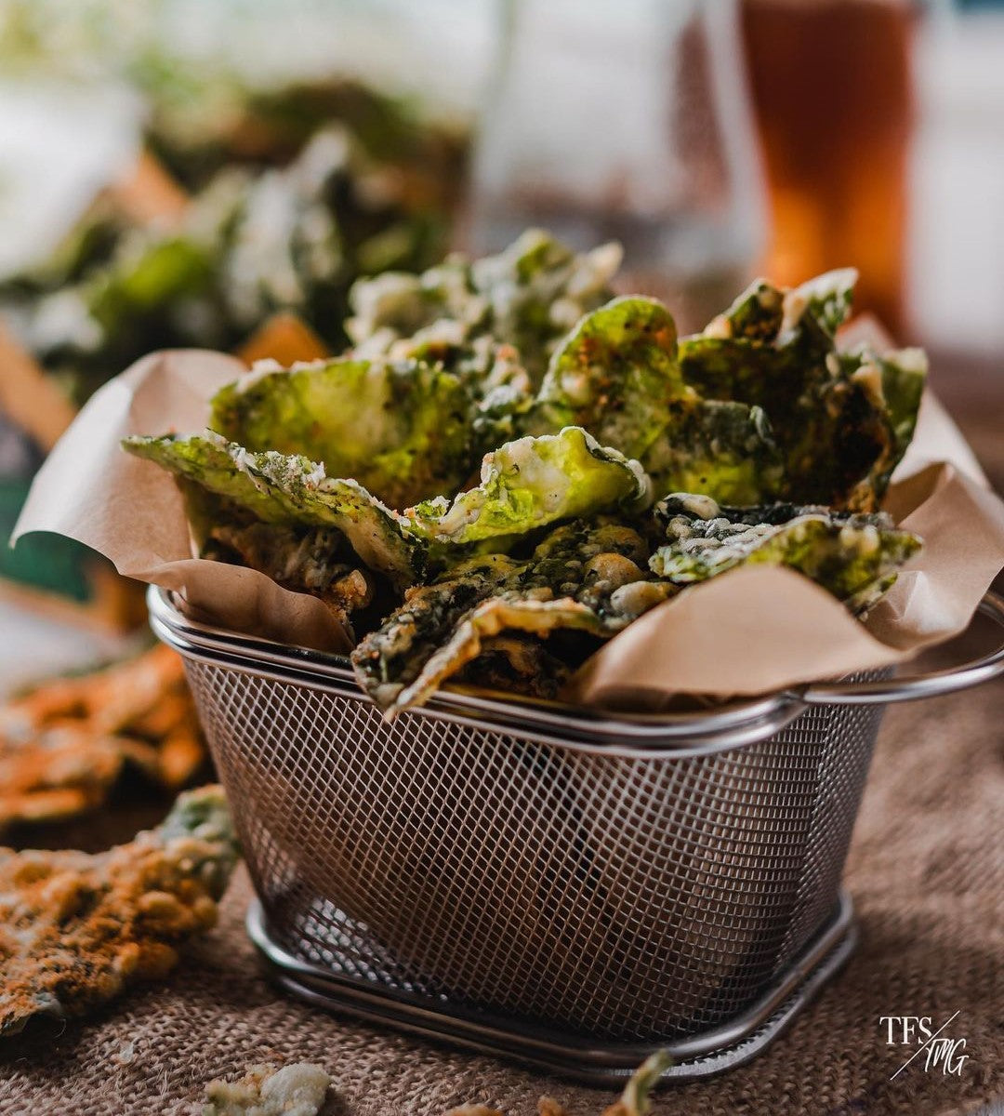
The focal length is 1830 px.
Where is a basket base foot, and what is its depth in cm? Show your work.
Position in the image: (560, 1043)
Edge pixels: (274, 976), (792, 1016)
Size in the image = √((792 − 274)² + (1016 − 976)²) = 520 px
Actual size ≈ 8.2 cm
Distance from the camera = focal length × actual size ÷ size in the image = 1830 × 8.2 ÷ 520 = 28.9 cm
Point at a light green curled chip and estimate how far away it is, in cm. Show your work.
Position in the image: (290, 496)
Edge pixels: (127, 437), (422, 551)
Size in the image = √((422 − 127)² + (551 − 437)²) = 316 px
Actual size ≈ 4.8 cm
Distance from the camera = focal length × actual size ÷ size in the image = 1830 × 4.8 ÷ 316 = 27.8 cm
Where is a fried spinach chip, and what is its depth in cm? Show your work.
Position in the image: (508, 603)
Edge pixels: (356, 668), (646, 551)
Size in the image = √((646 − 356)² + (668 − 551)²) = 313 px
Actual size ≈ 4.5 cm
Distance from the camera = focal length × actual size ÷ size in the image = 1830 × 4.5 ÷ 313 = 26.3 cm
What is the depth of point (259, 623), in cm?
28.7
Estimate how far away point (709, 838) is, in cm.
27.2
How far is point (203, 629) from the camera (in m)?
0.28
